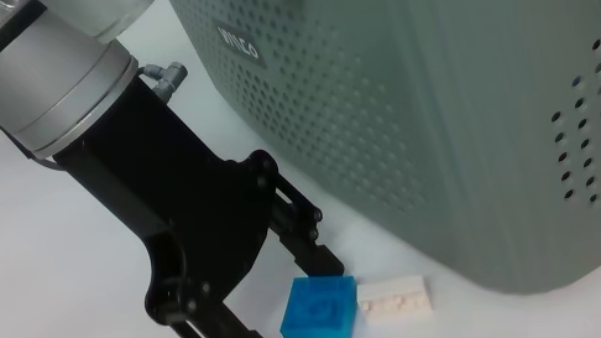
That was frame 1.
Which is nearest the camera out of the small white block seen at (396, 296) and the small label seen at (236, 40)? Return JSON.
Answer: {"estimate": "small white block"}
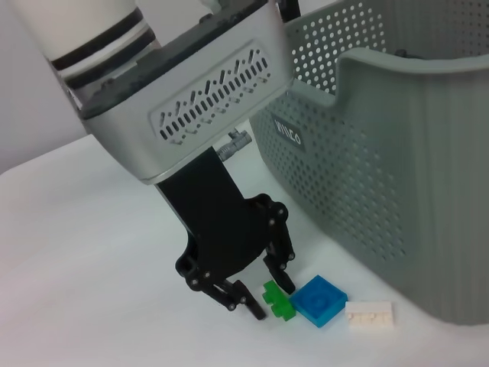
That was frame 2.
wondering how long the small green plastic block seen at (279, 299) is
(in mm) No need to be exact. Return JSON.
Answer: {"estimate_mm": 35}
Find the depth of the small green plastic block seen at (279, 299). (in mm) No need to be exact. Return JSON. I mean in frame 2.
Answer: {"estimate_mm": 354}
